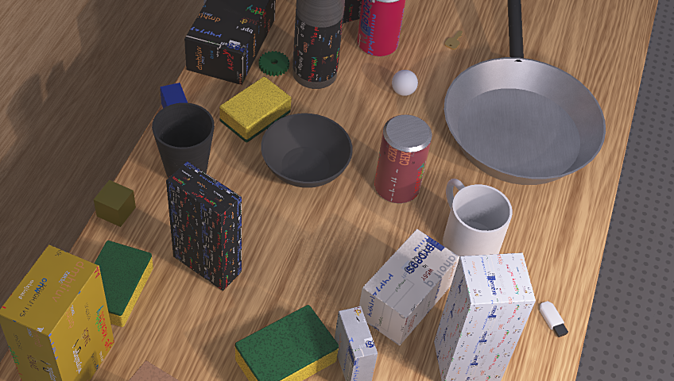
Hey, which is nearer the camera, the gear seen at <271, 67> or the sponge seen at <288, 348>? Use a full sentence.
Between the gear seen at <271, 67> and the sponge seen at <288, 348>, the one closer to the camera is the sponge.
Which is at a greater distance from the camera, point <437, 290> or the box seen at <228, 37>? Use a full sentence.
Comparing point <437, 290> with the box seen at <228, 37>, the object at greater depth is the box seen at <228, 37>.
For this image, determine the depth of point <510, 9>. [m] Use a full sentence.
Seen from the camera, point <510, 9> lies at a depth of 1.62 metres.
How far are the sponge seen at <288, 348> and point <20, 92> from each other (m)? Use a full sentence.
The Euclidean distance from the sponge seen at <288, 348> to point <20, 92> measures 0.64 metres.
